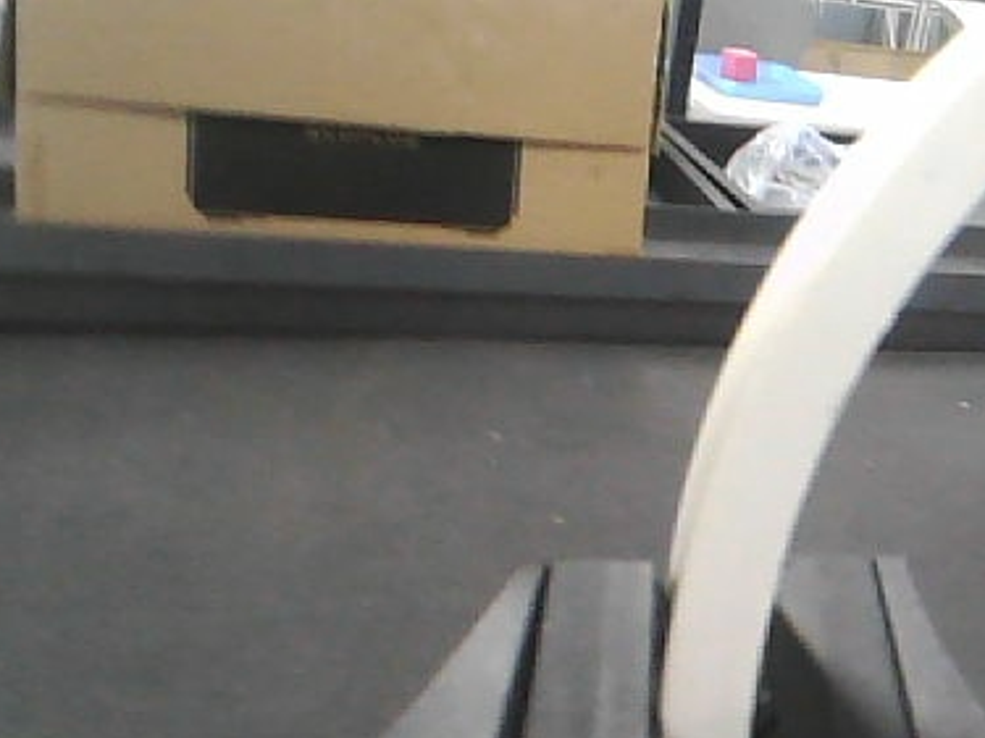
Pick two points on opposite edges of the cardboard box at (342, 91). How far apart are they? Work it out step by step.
Real span ≈ 44.9 cm
Endpoints: (17, 64), (656, 117)
Span in pixels = sqrt((656 - 17)^2 + (117 - 64)^2) = 641 px
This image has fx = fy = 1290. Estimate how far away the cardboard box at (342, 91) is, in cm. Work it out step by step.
Distance = focal length * real span / span in pixels = 1290 * 44.9 / 641 = 90.4 cm
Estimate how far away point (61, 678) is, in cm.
59.0
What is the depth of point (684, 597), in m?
0.096
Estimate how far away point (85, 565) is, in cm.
67.0
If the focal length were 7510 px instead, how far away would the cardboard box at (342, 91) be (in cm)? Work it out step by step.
Distance = focal length * real span / span in pixels = 7510 * 44.9 / 641 = 526.1 cm
